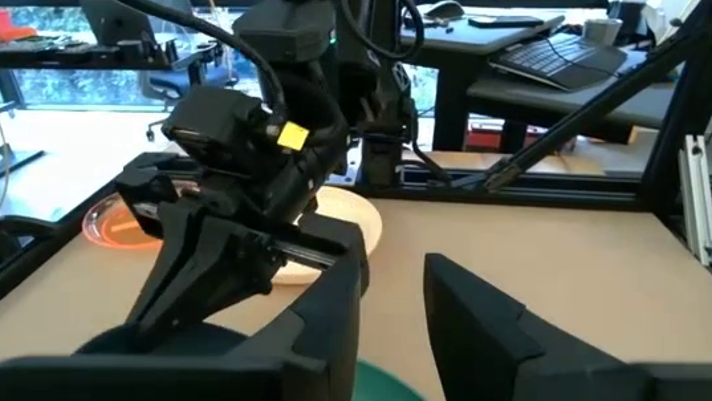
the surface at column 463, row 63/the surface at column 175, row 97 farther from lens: surface at column 175, row 97
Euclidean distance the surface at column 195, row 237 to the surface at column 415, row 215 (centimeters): 35
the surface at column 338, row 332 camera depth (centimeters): 7
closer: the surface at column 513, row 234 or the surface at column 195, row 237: surface at column 195, row 237
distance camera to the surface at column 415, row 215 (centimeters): 55
